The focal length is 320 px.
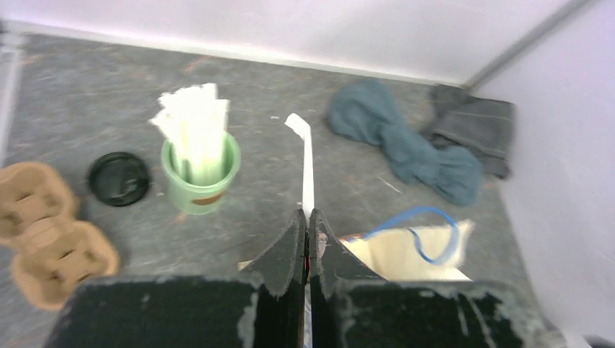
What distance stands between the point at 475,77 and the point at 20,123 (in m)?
1.12

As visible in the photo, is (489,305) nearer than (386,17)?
Yes

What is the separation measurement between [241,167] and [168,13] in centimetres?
33.9

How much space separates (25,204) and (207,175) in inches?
10.45

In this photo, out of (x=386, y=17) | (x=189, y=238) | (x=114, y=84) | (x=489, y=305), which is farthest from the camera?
(x=386, y=17)

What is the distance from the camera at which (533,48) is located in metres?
0.84

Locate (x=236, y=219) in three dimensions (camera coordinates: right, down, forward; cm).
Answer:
(-13.5, 8.6, 60.5)

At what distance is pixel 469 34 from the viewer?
2.633 ft

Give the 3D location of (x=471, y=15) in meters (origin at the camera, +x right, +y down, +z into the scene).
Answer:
(0.389, -0.376, 0.743)

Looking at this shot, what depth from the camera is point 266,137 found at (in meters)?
0.69

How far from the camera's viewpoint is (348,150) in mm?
750

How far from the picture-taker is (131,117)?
0.61 metres

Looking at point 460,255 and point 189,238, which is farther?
point 189,238

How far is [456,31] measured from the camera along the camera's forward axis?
0.79 meters

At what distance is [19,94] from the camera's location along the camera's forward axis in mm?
555

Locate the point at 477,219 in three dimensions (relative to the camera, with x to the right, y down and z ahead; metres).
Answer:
(0.444, 0.120, 0.816)

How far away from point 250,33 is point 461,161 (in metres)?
0.60

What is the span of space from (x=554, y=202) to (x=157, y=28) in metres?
1.02

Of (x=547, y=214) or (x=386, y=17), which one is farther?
(x=547, y=214)

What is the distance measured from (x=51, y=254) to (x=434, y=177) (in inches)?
29.24

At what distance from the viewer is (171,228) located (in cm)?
56.1

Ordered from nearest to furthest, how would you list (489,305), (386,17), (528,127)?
(489,305) → (386,17) → (528,127)

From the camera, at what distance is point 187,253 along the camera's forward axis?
21.85 inches
